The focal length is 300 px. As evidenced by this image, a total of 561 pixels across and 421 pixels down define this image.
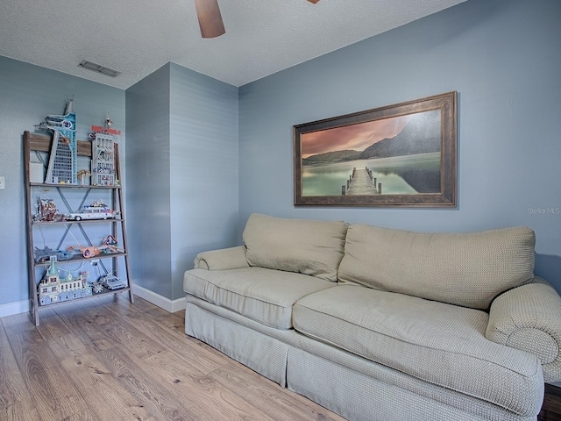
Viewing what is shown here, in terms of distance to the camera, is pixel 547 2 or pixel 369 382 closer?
pixel 369 382

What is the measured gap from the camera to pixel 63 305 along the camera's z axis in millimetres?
3037

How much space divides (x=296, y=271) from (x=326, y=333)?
81cm

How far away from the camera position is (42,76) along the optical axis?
290 cm

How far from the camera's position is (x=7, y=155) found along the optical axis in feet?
9.00

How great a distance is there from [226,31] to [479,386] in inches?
103

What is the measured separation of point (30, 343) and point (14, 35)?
2388 mm

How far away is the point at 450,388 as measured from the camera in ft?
3.76

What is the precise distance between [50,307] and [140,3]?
2698 millimetres

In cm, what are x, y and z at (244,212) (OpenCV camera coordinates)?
(-41, 2, 338)

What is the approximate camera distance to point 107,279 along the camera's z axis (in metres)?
3.17

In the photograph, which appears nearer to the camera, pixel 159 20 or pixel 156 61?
pixel 159 20

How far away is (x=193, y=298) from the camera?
2301 millimetres

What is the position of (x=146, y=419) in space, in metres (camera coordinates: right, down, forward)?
(-0.65, 1.01, 1.44)

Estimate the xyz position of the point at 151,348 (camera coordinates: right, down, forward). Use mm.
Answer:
(-935, 998, 2146)

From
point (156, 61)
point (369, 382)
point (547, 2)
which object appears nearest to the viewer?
point (369, 382)

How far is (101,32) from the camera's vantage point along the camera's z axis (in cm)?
232

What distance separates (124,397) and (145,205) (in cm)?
201

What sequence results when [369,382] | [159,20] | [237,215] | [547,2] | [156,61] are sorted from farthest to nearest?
[237,215] → [156,61] → [159,20] → [547,2] → [369,382]

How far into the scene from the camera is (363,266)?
75.2 inches

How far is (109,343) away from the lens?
222 cm

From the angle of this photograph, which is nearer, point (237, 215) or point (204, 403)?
point (204, 403)

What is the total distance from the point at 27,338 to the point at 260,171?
2.42m
